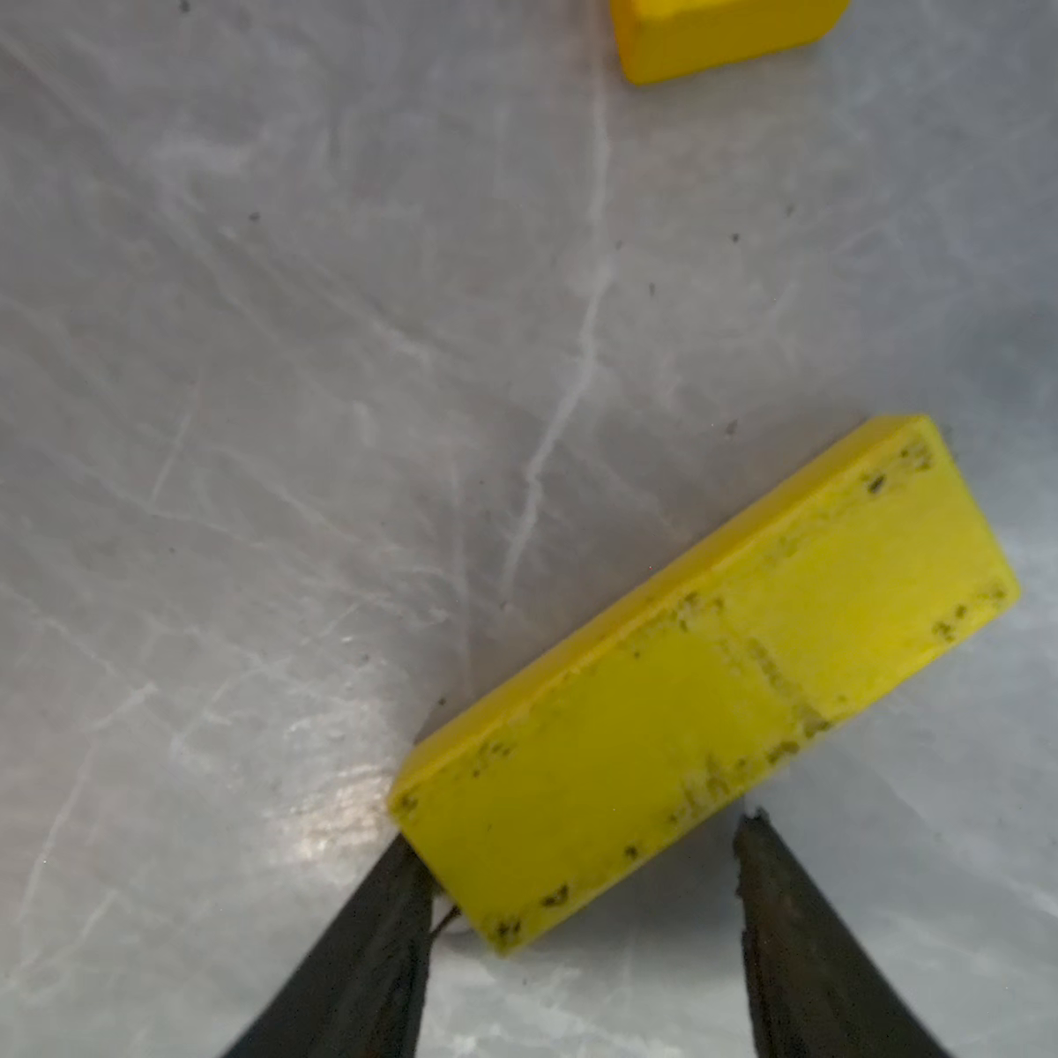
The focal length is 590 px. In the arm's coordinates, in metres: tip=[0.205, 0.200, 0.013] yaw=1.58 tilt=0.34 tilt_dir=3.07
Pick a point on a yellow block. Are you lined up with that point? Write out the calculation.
Yellow block: pixel (845, 582)
Spot straight below the gripper: (592, 856)
Gap right in the picture: about 0.034 m
Gap up in the picture: about 0.044 m
Picture right, in the arm's axes = (cos(yaw), sin(yaw)) = (cos(1.58), sin(1.58)) = (-0.009, 1.000)
Picture up, in the arm's axes = (-sin(yaw), cos(yaw)) = (-1.000, -0.009)
Move = gap right * picture right + gap up * picture up = 0.034 * (-0.009, 1.000) + 0.044 * (-1.000, -0.009) = (-0.044, 0.034) m
Goal = tip + move = (0.205, 0.200) + (-0.044, 0.034) = (0.161, 0.234) m
Length of the move = sqrt((-0.044)^2 + 0.034^2) = 0.056 m
Lined up (within 0.02 m)? 0.056 >= 0.02, so no
